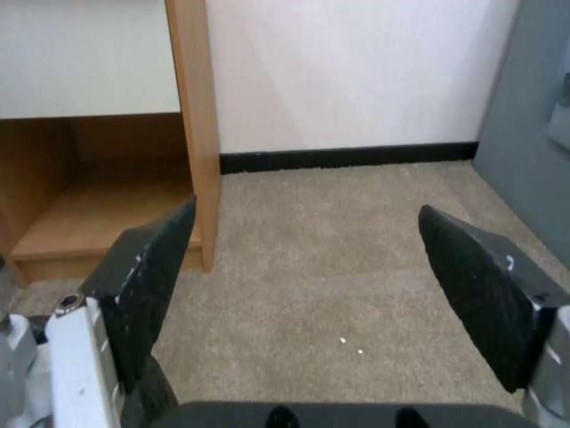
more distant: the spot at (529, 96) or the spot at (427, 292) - The spot at (529, 96)
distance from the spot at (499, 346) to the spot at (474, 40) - 918 mm
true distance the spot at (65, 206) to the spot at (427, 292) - 824 mm
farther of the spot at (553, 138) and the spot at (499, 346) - The spot at (553, 138)
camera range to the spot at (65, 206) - 666 mm
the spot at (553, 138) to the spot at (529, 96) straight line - 121 mm
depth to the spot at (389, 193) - 839 mm
